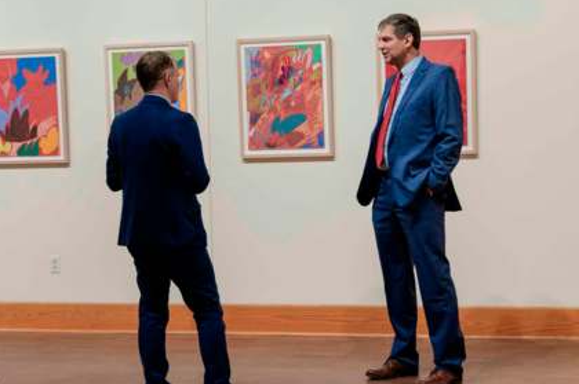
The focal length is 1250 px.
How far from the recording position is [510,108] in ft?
26.3

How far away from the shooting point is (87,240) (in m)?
8.76

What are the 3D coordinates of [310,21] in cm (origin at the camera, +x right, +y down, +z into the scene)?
(14, -113, 831)

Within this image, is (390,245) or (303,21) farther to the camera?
(303,21)

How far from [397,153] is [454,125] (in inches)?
13.3

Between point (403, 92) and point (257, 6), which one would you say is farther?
point (257, 6)

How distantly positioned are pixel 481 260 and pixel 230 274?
1701 mm

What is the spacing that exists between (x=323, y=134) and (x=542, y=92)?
4.74 ft

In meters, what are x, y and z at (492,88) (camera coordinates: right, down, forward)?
(1.30, -0.66, 8.05)

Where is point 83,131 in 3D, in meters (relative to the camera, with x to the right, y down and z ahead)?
(-1.43, -0.42, 8.72)

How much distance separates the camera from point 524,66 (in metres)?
8.00

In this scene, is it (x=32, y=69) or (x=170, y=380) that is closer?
(x=170, y=380)

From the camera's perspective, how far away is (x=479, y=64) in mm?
8062

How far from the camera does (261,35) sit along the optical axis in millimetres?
8383

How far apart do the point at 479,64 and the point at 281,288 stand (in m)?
1.99

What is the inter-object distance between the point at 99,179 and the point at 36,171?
482 millimetres

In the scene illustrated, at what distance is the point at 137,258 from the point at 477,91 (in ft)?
9.80

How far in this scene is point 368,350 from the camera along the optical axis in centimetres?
773

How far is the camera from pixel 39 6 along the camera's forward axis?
874 cm

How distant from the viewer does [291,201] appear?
8430mm

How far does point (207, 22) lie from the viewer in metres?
8.47
